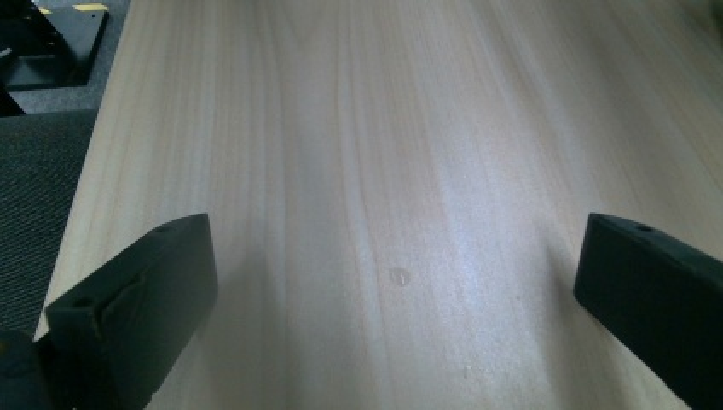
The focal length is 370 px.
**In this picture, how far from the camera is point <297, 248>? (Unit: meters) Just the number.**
0.100

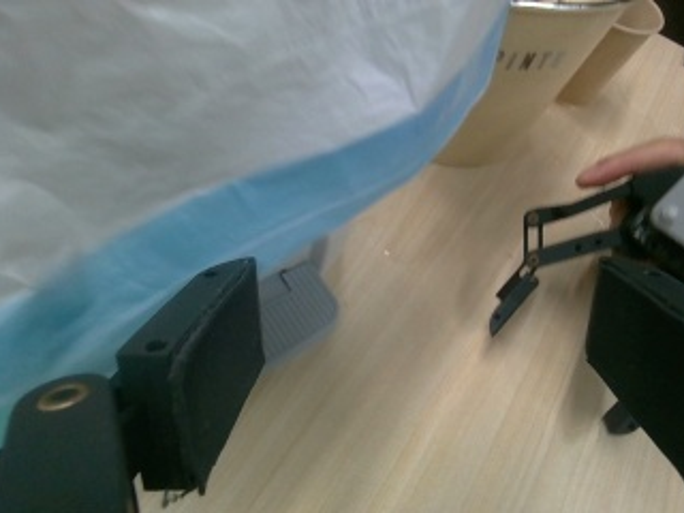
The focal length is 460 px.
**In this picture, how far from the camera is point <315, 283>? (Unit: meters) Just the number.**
0.240

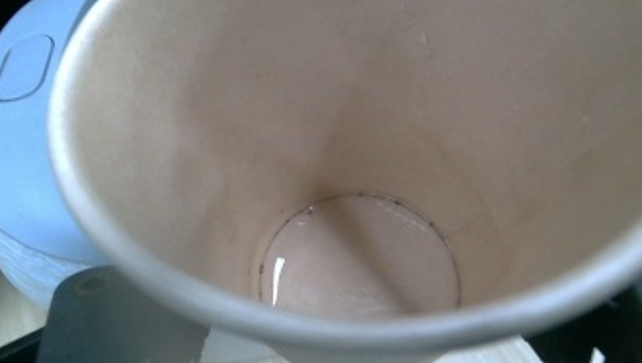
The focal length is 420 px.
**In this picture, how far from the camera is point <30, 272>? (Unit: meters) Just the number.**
0.148

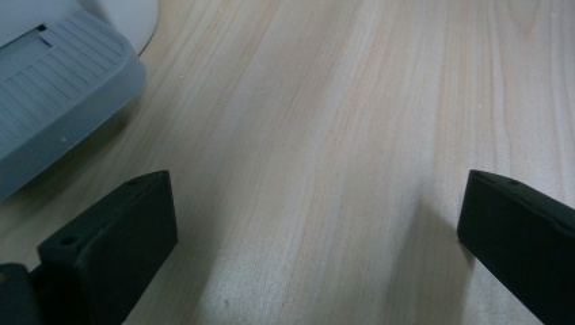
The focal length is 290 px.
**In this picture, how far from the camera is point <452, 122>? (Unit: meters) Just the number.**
0.118

